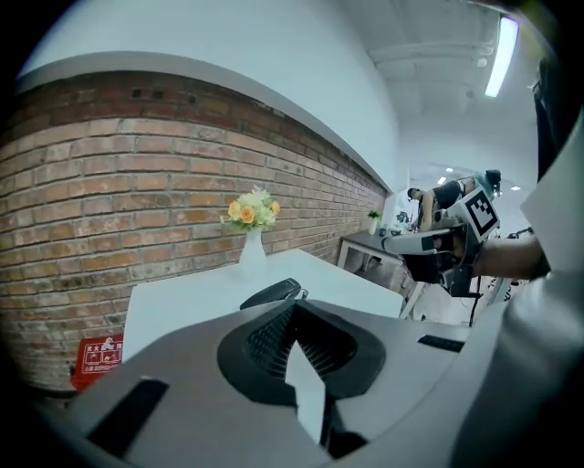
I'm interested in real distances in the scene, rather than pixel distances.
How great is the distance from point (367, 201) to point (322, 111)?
1328 millimetres

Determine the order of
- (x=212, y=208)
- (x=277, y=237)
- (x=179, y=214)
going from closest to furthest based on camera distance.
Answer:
(x=179, y=214) → (x=212, y=208) → (x=277, y=237)

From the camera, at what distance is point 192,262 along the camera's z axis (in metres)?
0.44

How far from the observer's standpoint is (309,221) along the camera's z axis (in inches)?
33.71

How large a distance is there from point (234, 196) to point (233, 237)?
164mm

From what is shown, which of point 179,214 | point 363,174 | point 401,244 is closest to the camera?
point 401,244

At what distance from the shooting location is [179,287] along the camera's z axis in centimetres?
36.3

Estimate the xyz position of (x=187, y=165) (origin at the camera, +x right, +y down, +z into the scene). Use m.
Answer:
(-0.334, -0.215, 0.350)

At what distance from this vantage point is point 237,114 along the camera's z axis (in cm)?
39.7

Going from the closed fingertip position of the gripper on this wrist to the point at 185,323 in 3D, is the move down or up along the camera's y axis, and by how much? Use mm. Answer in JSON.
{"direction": "down", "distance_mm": 171}

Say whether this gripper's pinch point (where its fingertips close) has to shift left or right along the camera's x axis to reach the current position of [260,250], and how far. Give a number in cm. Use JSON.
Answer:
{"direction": "left", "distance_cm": 11.9}

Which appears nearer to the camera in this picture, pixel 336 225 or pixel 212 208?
pixel 212 208

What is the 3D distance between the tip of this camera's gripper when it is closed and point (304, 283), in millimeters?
406

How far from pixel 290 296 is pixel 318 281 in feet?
0.60

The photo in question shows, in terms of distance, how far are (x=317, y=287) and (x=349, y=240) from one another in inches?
32.93

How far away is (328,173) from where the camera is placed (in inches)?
34.07

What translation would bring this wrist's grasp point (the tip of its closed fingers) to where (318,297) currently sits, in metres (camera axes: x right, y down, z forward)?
(0.078, 0.157, 0.313)

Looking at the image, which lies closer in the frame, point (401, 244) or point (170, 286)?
point (401, 244)

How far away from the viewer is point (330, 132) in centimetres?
62.2

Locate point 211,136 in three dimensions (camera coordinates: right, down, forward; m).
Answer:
(-0.274, -0.327, 0.369)

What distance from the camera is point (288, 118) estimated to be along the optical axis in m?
0.55

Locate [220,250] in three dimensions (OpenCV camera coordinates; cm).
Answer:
(-28.6, 7.0, 50.8)

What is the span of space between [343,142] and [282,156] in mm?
412

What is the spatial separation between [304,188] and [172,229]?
0.64 m

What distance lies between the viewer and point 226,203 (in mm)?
481

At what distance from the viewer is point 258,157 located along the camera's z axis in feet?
1.69
